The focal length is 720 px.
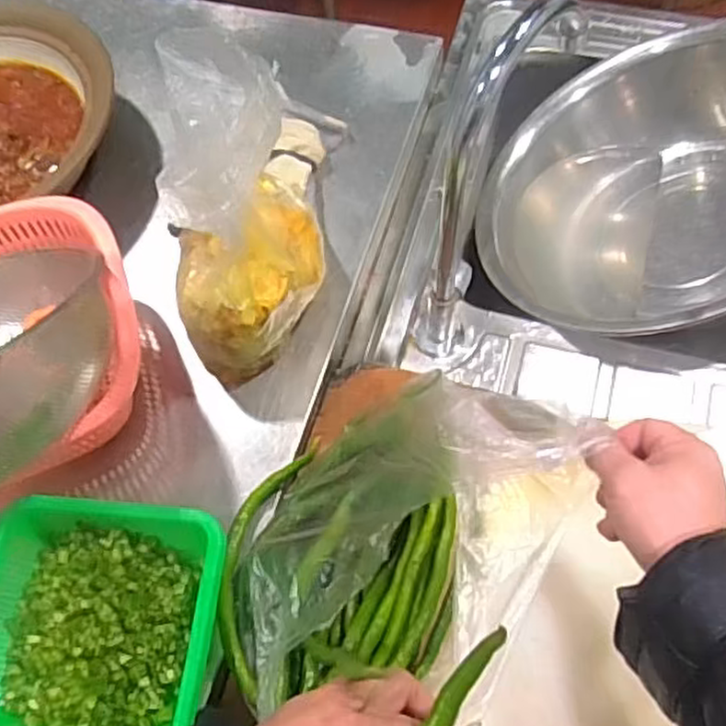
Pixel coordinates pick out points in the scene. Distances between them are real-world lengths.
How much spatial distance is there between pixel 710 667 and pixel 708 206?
642mm

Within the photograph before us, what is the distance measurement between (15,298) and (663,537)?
0.568m

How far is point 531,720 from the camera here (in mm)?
514

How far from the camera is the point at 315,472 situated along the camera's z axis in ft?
1.897

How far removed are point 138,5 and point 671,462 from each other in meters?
0.865

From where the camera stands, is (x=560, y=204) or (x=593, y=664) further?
(x=560, y=204)

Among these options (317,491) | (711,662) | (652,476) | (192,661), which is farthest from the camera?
(317,491)

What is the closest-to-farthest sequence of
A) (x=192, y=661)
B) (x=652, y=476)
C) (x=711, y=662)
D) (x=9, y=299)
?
(x=711, y=662), (x=652, y=476), (x=192, y=661), (x=9, y=299)

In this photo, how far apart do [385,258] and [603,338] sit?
0.777 feet

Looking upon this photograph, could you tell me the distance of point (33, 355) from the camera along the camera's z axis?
1.508 ft

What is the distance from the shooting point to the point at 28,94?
0.805 metres

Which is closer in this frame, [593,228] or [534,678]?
[534,678]

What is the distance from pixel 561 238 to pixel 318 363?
1.327 feet

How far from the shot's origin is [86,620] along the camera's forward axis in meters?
0.516

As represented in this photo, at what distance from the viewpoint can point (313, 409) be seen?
0.651 metres

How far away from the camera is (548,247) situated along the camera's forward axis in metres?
0.896

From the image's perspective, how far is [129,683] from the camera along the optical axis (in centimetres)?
52.2

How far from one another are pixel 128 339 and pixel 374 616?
28.8 centimetres

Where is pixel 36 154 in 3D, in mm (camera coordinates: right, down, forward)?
(-340, -217, 760)

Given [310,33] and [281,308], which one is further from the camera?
[310,33]

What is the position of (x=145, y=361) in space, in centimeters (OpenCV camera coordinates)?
(-20.2, -0.1, 67.3)

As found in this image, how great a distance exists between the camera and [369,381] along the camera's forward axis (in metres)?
0.675

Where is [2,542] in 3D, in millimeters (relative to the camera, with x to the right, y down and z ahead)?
(-272, 136, 544)
